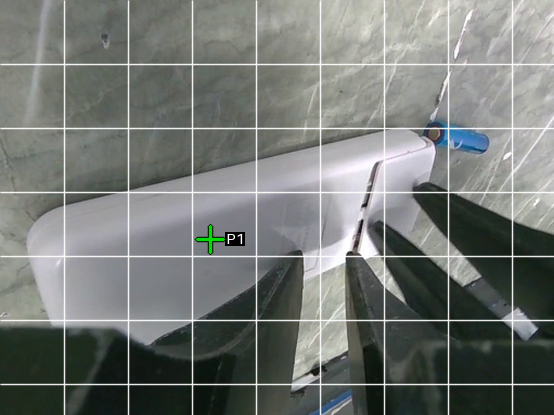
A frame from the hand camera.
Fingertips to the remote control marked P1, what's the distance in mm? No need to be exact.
Approximately 44 mm

